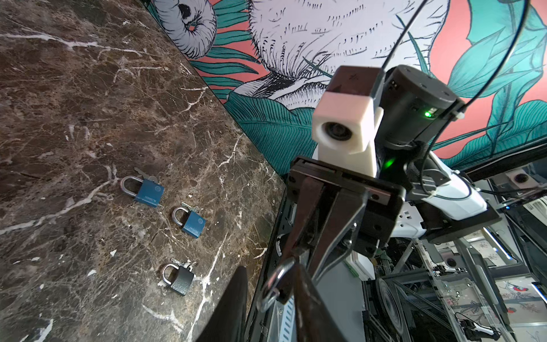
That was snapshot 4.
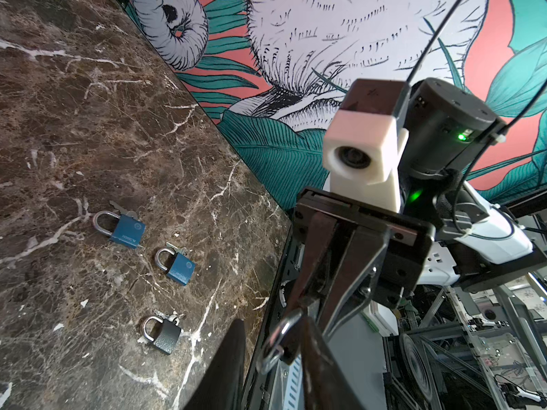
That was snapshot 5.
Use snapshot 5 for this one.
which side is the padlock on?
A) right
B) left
B
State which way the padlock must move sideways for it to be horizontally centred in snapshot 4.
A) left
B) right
B
